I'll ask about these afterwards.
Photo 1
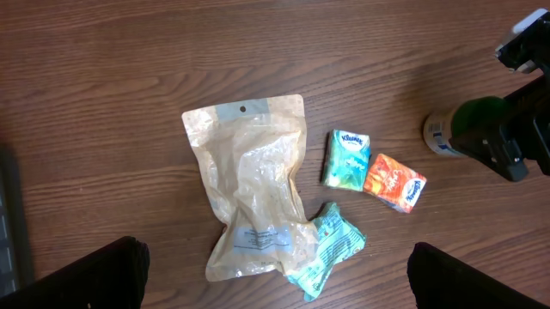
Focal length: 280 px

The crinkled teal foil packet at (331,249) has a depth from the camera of 0.35 m.
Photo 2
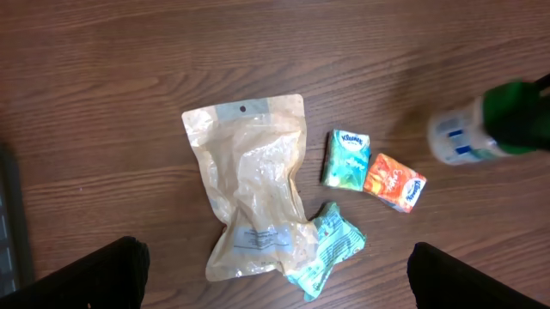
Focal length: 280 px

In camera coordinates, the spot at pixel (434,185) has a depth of 0.40 m.
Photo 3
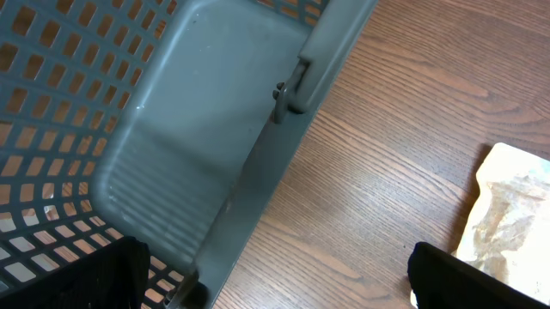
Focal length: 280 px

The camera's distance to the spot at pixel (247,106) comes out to 0.38 m.
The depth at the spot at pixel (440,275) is 0.08 m.
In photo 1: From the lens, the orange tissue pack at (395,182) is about 0.37 m away.
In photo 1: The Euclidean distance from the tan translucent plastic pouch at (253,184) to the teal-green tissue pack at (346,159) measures 0.12 m.
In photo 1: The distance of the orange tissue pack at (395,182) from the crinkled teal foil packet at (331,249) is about 0.12 m.
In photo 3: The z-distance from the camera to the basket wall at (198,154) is 0.38 m.
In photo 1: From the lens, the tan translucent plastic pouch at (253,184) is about 0.33 m away.
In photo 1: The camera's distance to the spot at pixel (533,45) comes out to 0.23 m.
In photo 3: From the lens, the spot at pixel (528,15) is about 0.34 m away.
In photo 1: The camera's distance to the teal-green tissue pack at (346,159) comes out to 0.36 m.
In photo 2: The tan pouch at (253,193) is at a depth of 0.33 m.
